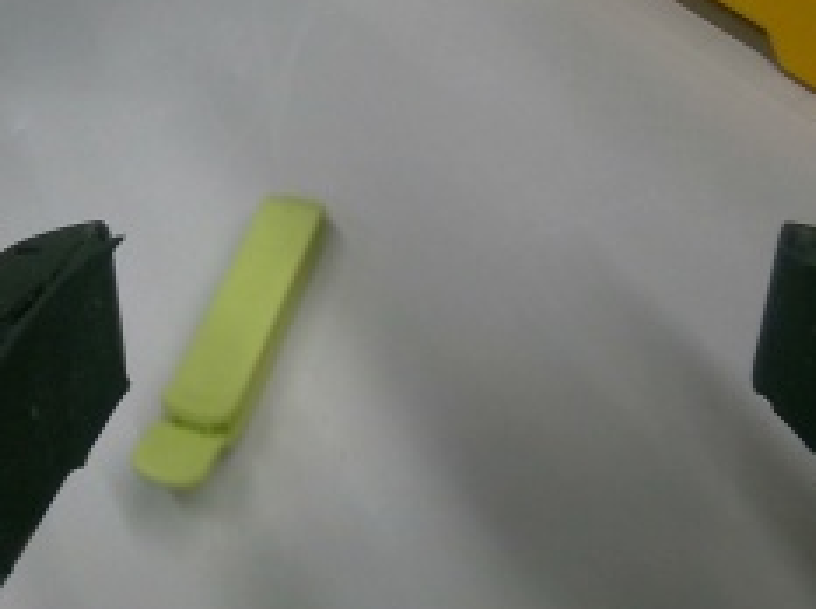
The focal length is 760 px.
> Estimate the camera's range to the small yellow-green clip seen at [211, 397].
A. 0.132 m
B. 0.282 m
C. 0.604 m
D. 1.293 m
A
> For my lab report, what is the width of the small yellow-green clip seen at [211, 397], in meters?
0.014 m.
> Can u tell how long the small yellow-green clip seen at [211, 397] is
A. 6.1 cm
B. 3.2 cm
A
